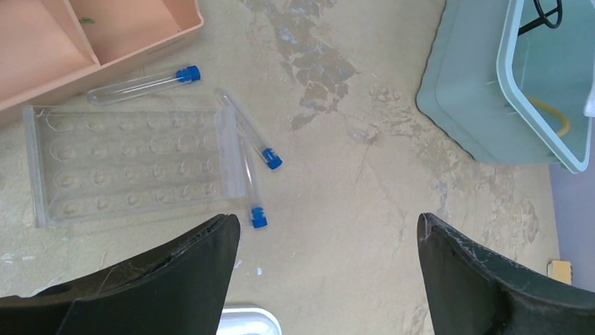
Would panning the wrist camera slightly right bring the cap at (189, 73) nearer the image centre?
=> no
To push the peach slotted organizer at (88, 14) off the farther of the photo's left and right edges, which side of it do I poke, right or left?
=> left
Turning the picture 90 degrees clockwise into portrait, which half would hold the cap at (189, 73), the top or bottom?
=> top
